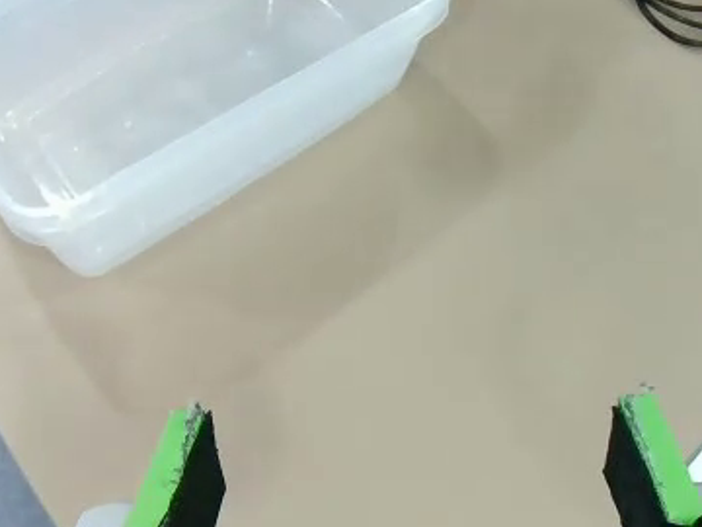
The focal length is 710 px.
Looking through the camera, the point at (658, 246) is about 51.3 centimeters away.
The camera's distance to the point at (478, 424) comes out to 44.1 centimeters.
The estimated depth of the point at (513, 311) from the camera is 47.7 centimeters.
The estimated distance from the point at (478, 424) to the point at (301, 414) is 11.3 centimeters.
